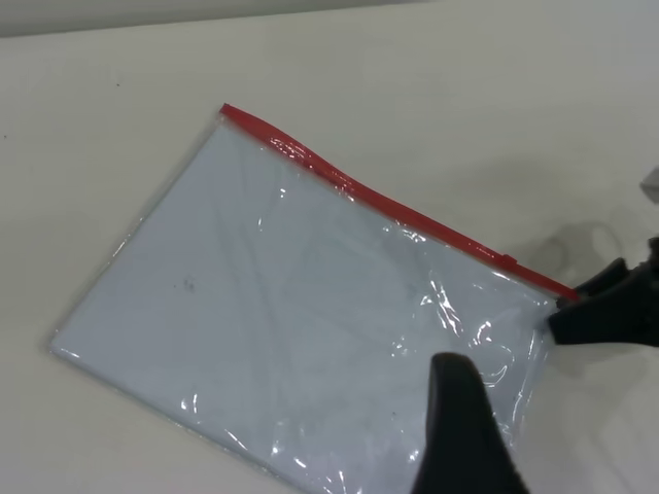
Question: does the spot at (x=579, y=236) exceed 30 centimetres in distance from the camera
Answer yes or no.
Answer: Yes.

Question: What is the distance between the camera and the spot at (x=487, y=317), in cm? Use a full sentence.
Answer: The camera sees the spot at (x=487, y=317) at a depth of 49.7 centimetres.

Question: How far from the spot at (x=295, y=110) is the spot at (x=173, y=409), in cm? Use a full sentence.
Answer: Measured in 3D, the distance from the spot at (x=173, y=409) to the spot at (x=295, y=110) is 26.5 centimetres.

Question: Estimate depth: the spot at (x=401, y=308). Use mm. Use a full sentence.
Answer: From where the picture was taken, the spot at (x=401, y=308) is about 483 millimetres away.

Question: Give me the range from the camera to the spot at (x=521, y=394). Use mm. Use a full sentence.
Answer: The distance between the lens and the spot at (x=521, y=394) is 475 millimetres.

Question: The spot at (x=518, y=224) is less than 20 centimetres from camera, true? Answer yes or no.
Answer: No.

